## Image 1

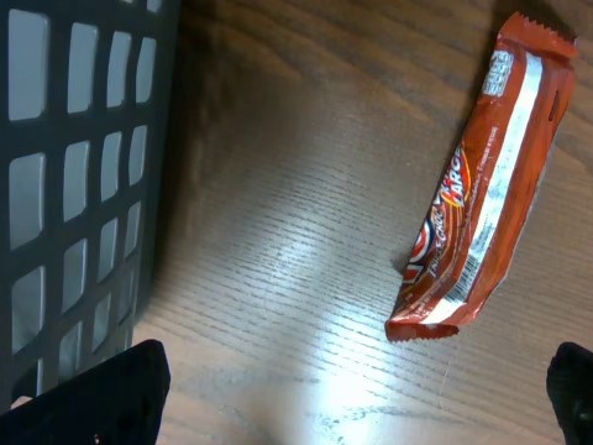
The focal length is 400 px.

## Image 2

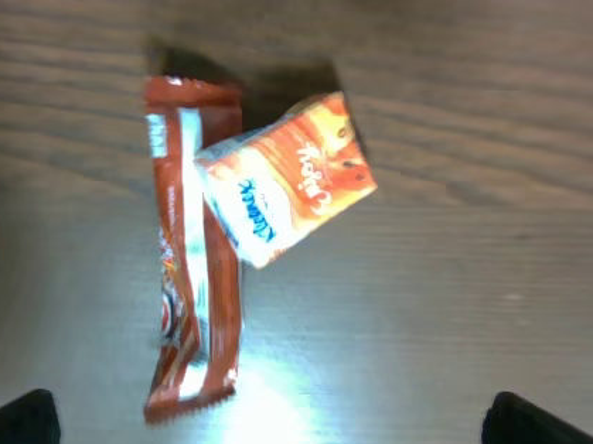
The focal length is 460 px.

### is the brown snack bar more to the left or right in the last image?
left

